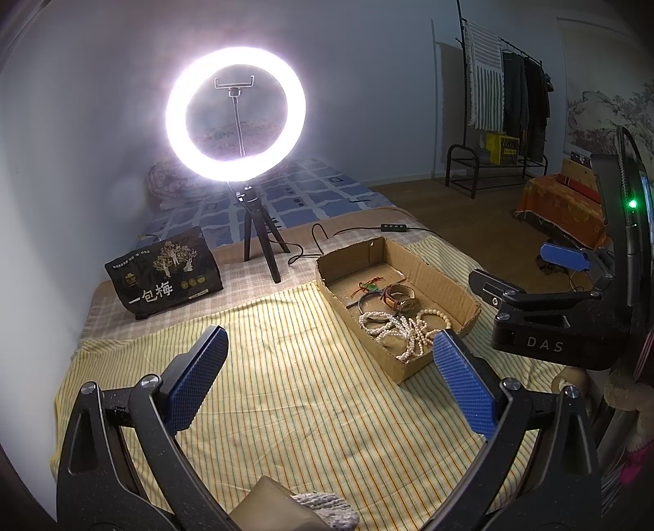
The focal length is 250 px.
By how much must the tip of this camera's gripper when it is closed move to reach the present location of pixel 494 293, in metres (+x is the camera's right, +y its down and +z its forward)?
(0.109, -0.011, 0.007)

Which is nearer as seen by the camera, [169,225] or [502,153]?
[169,225]

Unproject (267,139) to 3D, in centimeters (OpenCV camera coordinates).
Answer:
(-11.4, -22.4, 43.1)

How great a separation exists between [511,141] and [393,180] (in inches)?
48.21

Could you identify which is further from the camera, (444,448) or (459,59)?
(459,59)

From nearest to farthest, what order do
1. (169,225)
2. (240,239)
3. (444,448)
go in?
(444,448), (240,239), (169,225)

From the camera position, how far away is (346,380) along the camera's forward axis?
0.323 meters

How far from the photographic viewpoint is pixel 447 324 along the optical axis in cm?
36.9

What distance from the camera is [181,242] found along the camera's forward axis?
0.436m

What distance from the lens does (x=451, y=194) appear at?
1.792 meters

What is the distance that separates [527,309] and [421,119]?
2.216m

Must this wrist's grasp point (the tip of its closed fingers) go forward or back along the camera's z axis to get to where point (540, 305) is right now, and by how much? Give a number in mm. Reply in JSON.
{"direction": "back", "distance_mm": 28}

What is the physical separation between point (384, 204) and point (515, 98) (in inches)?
77.95

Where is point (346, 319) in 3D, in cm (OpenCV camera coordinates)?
(2.9, 9.6, 38.8)

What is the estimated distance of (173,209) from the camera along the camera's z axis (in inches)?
42.14

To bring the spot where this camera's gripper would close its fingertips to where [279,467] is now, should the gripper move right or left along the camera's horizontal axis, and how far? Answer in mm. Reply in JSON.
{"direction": "left", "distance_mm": 57}

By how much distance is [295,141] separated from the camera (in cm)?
44.9

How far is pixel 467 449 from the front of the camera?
0.208 meters

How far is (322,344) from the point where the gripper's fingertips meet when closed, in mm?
268

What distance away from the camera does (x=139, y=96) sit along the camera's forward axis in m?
0.913

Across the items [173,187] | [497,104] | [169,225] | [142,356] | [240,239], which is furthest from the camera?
[497,104]

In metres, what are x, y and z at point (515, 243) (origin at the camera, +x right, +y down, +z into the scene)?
(1.080, -0.085, 1.159)

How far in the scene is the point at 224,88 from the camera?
1.119 feet

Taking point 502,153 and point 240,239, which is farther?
point 502,153

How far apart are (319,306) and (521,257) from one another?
3.922 feet

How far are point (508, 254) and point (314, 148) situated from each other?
145.1 cm

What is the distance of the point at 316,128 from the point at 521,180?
7.572 feet
